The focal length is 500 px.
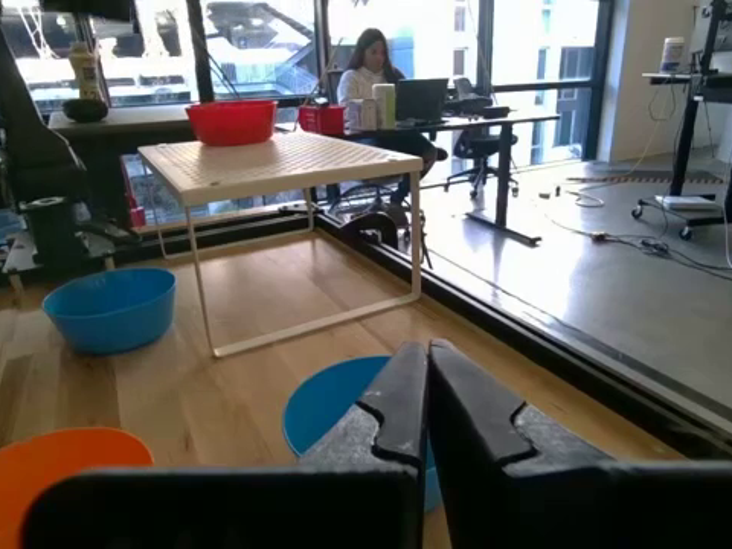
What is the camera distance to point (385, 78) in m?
3.176

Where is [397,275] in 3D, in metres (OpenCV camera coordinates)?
(0.038, 0.001, 0.609)

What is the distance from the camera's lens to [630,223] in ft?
10.359

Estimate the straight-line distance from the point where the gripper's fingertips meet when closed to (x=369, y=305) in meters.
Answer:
0.433

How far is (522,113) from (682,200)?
1.134 metres

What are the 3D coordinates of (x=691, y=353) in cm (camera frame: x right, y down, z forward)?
(119.9, 28.9, 179.7)

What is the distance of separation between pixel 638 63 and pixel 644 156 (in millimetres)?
824

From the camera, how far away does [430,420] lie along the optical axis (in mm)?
90

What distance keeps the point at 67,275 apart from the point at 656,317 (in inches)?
83.73

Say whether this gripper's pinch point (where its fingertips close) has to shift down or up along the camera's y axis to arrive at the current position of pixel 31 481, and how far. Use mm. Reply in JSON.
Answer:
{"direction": "down", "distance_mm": 97}

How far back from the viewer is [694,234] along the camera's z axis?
293.3 centimetres

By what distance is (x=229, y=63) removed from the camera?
10.842 ft

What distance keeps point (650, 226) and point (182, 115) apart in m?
2.896

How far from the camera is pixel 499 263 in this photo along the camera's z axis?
2.679 m

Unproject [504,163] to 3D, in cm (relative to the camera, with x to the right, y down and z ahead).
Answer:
(87.0, -69.5, 313.9)

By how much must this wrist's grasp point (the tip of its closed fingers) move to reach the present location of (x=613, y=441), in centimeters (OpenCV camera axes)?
(15.1, 9.2, 21.8)

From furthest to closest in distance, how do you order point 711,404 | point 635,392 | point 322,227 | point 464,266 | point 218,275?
point 464,266
point 711,404
point 322,227
point 218,275
point 635,392

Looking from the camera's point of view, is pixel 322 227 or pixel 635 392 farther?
pixel 322 227

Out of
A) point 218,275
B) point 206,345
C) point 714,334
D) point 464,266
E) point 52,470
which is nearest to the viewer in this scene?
point 52,470

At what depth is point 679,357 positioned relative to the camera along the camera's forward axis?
177.1 centimetres

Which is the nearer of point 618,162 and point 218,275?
point 218,275

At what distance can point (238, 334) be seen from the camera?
1.623 ft

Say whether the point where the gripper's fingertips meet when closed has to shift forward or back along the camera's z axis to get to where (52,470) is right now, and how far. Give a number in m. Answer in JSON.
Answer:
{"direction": "forward", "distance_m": 0.181}

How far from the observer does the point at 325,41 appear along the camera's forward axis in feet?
11.339

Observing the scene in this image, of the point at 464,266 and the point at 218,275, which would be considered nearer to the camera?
the point at 218,275

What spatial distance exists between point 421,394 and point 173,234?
2.456 feet

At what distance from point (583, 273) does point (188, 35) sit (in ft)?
6.613
